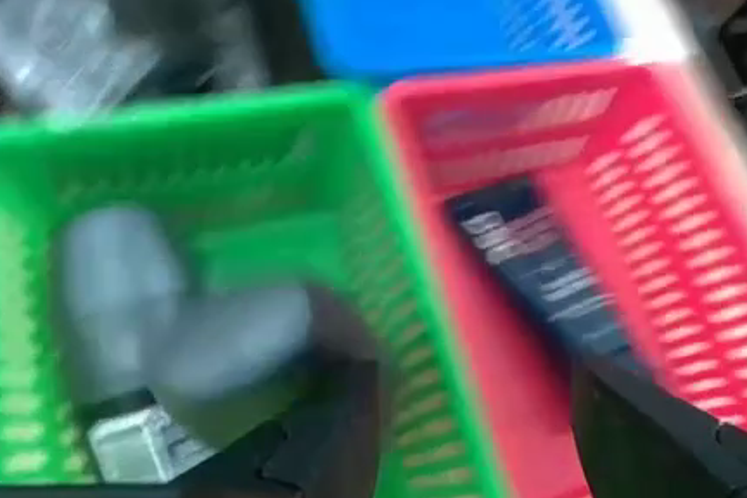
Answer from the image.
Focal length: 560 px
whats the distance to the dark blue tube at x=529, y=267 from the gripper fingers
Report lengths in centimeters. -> 10.1 cm
